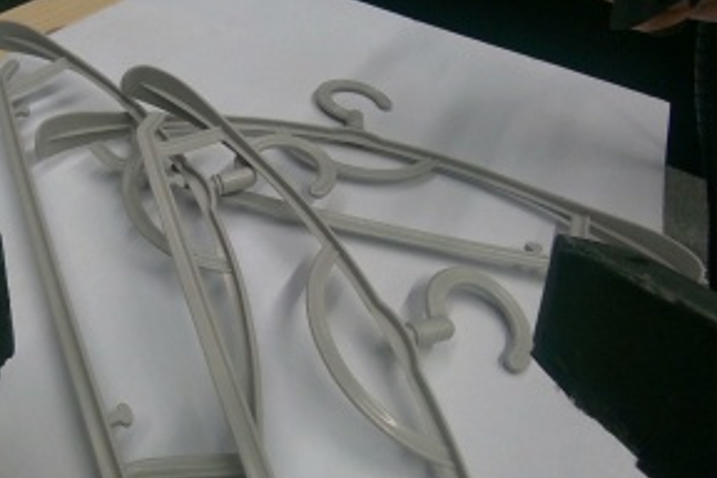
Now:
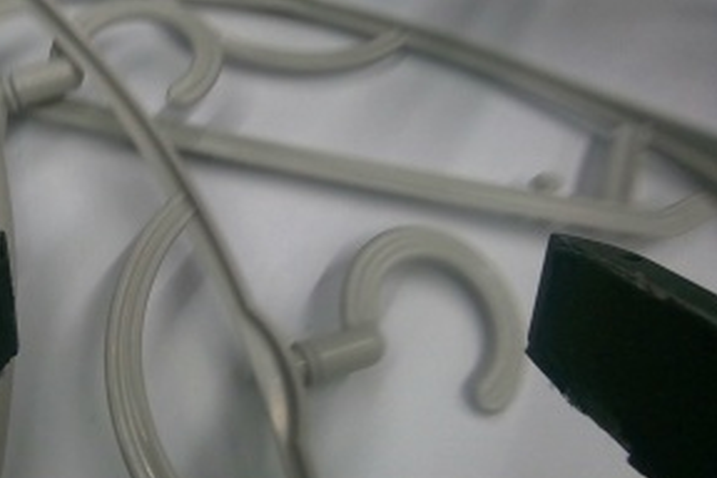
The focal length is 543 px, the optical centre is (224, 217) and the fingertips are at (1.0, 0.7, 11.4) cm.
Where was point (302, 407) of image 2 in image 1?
[416, 354]
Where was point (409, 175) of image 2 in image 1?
[452, 240]
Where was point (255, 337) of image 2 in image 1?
[384, 319]
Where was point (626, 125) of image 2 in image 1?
[575, 217]
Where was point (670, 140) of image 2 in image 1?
[601, 226]
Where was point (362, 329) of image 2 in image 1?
[441, 319]
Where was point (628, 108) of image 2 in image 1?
[575, 207]
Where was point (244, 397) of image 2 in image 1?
[378, 357]
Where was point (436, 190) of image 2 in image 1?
[469, 248]
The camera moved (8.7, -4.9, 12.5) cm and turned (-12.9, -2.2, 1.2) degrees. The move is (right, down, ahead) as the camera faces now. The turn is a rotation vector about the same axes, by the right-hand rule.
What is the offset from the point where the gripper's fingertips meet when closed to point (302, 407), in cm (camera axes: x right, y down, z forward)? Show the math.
Same point in image 1: (416, 354)
Lens distortion: small
Corrected for the turn = (416, 354) rotated by (12.9, 2.2, -1.2) degrees = (435, 226)
Parallax in y = 226 - 407 = -181 px
Pixels from centre = 226 - 217 = 9 px
Depth = (focal length * move down - pixels from centre * move ahead) / parallax = (543 * (-4.9) - 9 * 12.5) / (-181) = (-2660.7 - 112.5) / (-181) = -2773.2 / (-181) = 15.3 cm
Right of the camera = (x - centre x) * depth / focal length = (302 - 224) * 15.3 / 543 = 2.2 cm
Down from the camera = (y - centre y) * depth / focal length = (407 - 217) * 15.3 / 543 = 5.4 cm
From the fingertips = (right, down, depth) - fingertips = (2.2, 5.4, 15.3) - (1.0, 0.7, 11.4) = (1.2, 4.7, 3.9) cm
Between the fingers? no
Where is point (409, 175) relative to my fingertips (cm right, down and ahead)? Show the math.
Same point in image 1: (452, 240)
Lens distortion: small
Corrected for the turn = (452, 240) rotated by (12.9, 2.2, -1.2) degrees = (480, 111)
Parallax in x = 480 - 409 = 71 px
Pixels from centre = 480 - 224 = 256 px
Depth = (focal length * move right - pixels from centre * move ahead) / parallax = (543 * 8.7 - 256 * 12.5) / 71 = (4724.1 - 3200) / 71 = 1524.1 / 71 = 21.5 cm
Right of the camera = (x - centre x) * depth / focal length = (409 - 224) * 21.5 / 543 = 7.3 cm
Down from the camera = (y - centre y) * depth / focal length = (175 - 217) * 21.5 / 543 = -1.7 cm
From the fingertips = (right, down, depth) - fingertips = (7.3, -1.7, 21.5) - (1.0, 0.7, 11.4) = (6.3, -2.4, 10.1) cm
Between the fingers? no
